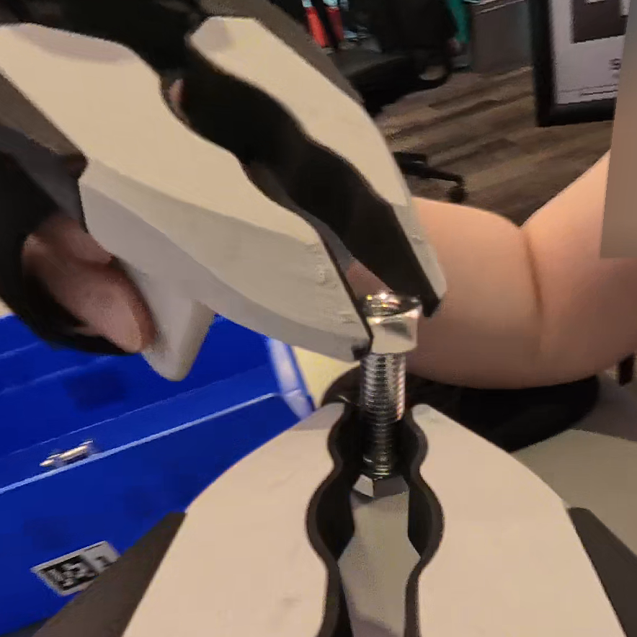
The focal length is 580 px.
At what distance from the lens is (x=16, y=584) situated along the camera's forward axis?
1.004 feet

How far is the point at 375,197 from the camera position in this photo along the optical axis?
12.5cm

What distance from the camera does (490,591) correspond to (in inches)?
2.79

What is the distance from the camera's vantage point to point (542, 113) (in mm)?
825

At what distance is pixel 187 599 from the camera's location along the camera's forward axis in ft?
0.25

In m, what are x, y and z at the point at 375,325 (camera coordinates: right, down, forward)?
(0.012, 0.002, 0.113)

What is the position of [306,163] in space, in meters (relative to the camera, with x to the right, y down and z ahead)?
(-0.001, -0.031, 0.137)

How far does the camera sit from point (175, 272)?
4.50 inches

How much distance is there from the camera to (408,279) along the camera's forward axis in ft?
0.41

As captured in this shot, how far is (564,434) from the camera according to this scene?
34.4cm

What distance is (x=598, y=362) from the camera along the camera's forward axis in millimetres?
334
